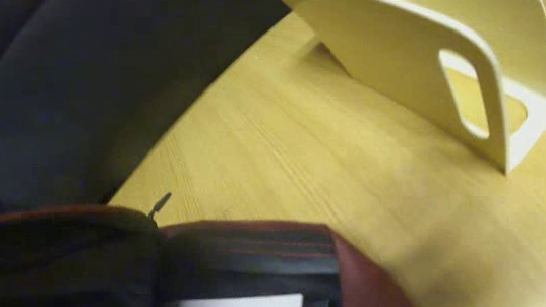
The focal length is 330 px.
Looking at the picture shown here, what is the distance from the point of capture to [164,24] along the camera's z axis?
0.41 metres

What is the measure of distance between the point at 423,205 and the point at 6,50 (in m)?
0.50

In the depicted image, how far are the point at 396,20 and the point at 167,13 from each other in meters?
0.35

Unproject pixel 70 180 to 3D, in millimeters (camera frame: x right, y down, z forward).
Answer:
(-351, 41, 492)

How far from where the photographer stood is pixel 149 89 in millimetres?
470

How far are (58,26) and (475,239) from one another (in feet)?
1.64

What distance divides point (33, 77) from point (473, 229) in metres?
0.52

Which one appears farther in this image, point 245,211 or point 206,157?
point 206,157

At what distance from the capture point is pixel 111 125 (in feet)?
1.54

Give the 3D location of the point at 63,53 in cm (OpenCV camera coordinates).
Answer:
(-26.7, -16.9, 35.6)

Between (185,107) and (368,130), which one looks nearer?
(368,130)

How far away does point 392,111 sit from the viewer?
0.29m

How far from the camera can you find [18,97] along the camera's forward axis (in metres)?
0.35

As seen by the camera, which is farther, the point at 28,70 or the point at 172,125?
the point at 172,125

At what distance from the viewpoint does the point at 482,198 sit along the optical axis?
0.20 m

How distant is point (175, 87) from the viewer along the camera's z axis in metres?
0.50

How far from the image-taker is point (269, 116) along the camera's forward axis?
0.41 meters

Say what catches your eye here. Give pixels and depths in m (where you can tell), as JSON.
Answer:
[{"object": "table", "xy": [379, 215], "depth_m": 0.248}, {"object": "shelf", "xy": [440, 11]}]
